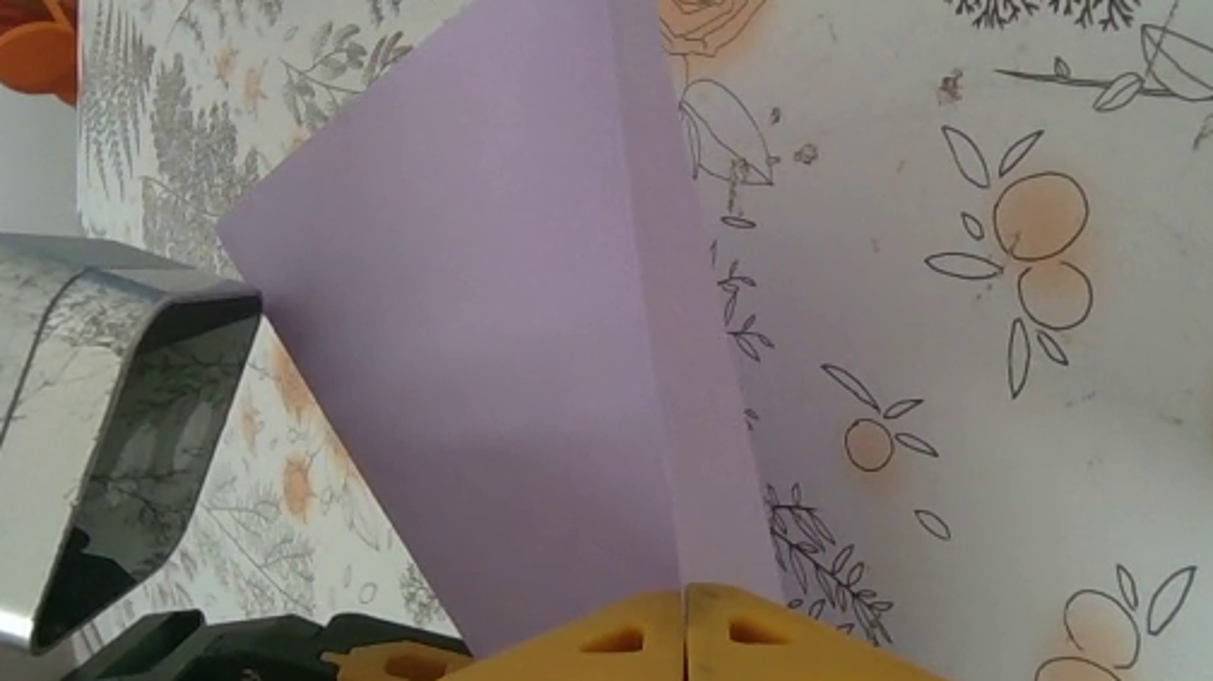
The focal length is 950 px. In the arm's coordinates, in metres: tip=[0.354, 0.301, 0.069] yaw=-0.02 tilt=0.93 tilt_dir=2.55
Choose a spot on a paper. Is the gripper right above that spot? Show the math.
Paper: at (477, 258)
Where the gripper would land: (978, 537)
Error right in the image ≈ -0.034 m
Error up in the image ≈ 0.038 m
Image right, in the arm's axes = (cos(yaw), sin(yaw)) = (cos(-0.02), sin(-0.02)) = (1.000, -0.020)
Image up, in the arm's axes = (-sin(yaw), cos(yaw)) = (0.020, 1.000)
Move = error right × image right + error up × image up = -0.034 × (1.000, -0.020) + 0.038 × (0.020, 1.000) = (-0.033, 0.039) m
New position = tip + move = (0.354, 0.301) + (-0.033, 0.039) = (0.321, 0.340) m
Distance to move = √((-0.033)² + 0.039²) = 0.051 m
Lined up (within 0.02 m)? 0.051 ≥ 0.02, so no
